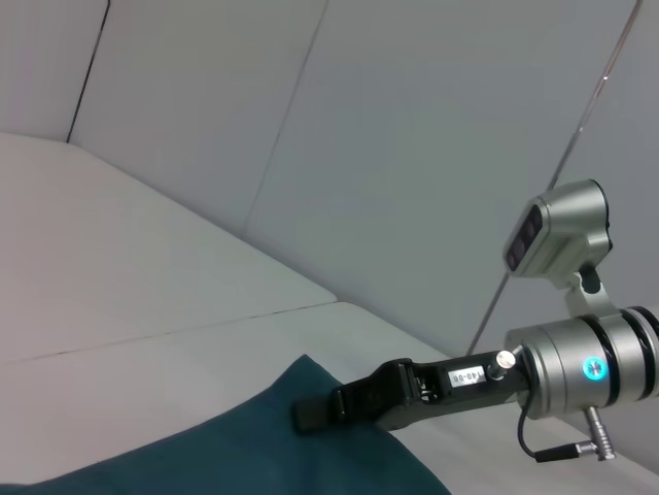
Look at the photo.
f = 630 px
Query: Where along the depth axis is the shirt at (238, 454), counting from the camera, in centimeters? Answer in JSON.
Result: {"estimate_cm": 41.6}
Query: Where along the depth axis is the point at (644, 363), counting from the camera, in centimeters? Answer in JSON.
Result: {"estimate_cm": 41.3}
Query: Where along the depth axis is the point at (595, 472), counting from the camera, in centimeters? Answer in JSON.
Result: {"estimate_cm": 64.3}
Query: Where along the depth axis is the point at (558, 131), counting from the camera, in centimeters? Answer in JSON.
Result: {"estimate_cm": 75.4}
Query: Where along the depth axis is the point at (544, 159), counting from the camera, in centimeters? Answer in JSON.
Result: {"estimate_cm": 76.3}
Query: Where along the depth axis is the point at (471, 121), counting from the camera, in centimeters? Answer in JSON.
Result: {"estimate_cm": 80.1}
